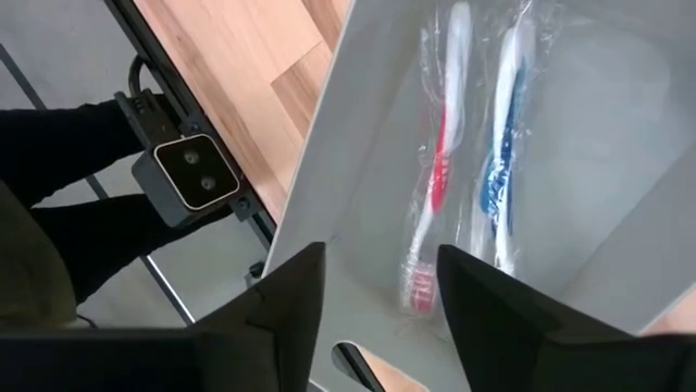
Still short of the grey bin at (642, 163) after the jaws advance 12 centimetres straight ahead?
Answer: no
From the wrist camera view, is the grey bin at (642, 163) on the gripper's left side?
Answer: no
